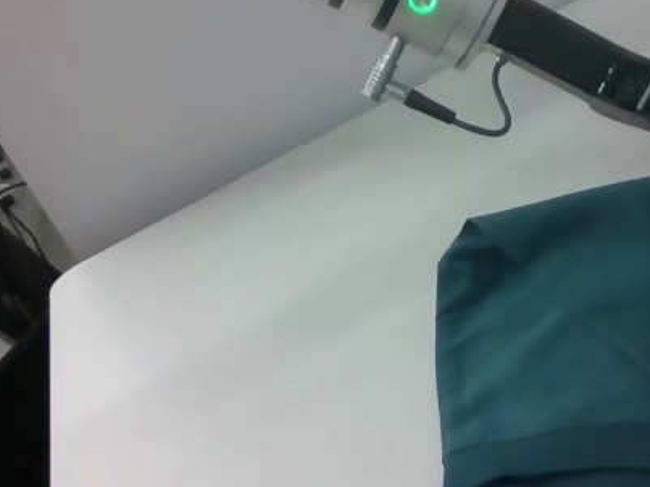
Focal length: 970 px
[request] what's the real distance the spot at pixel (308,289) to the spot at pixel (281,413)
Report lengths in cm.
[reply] 12.6 centimeters.
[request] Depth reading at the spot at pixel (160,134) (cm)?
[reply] 88.3 centimeters.
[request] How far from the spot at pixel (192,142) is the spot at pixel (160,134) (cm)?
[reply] 3.0 centimeters.
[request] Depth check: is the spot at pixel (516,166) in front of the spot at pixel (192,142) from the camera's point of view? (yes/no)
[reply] Yes.
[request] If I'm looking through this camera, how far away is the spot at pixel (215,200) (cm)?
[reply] 87.1 centimeters.
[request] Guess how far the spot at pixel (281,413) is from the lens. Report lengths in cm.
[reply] 53.4 centimeters.
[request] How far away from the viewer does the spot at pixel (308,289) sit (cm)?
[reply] 64.3 centimeters.
